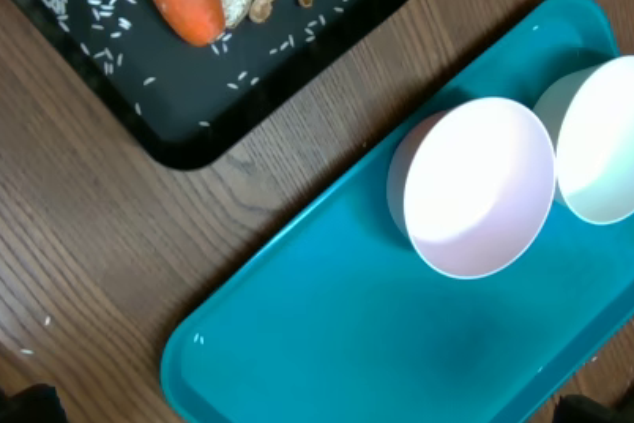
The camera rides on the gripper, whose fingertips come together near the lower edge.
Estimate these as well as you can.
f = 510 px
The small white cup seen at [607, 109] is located 39.2 cm from the end effector's fingertips.
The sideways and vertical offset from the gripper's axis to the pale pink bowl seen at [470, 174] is 11.7 cm to the right and 5.3 cm down.
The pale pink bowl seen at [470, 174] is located 30.6 cm from the end effector's fingertips.
